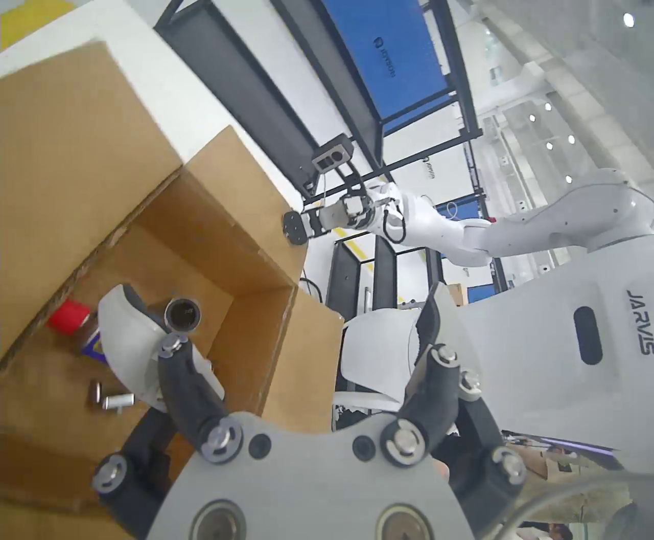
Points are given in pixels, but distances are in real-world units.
Prompt: How far is it from point (x=355, y=335) over to point (x=195, y=266)?
Response: 15.6 inches.

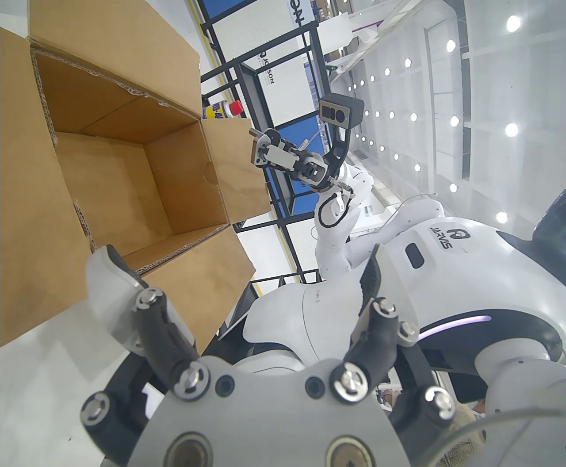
Prompt: How far is it from point (x=193, y=235) over to point (x=90, y=85)?
Response: 10.3 inches.

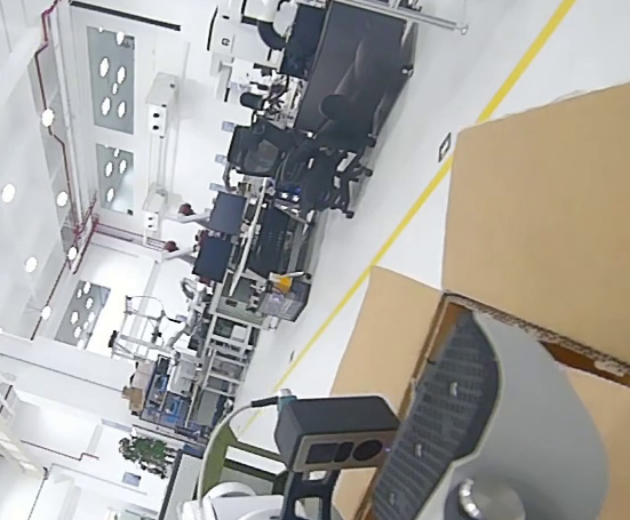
Prompt: How far is it from point (x=86, y=122) over to point (x=112, y=141)?
Response: 15.6 inches.

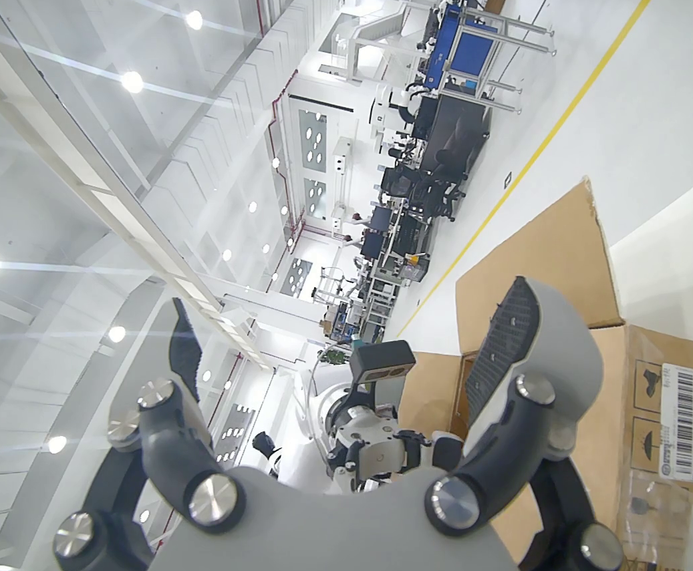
Prompt: How far is it from point (x=673, y=142) over to point (x=276, y=226)?
Response: 265.7 inches.

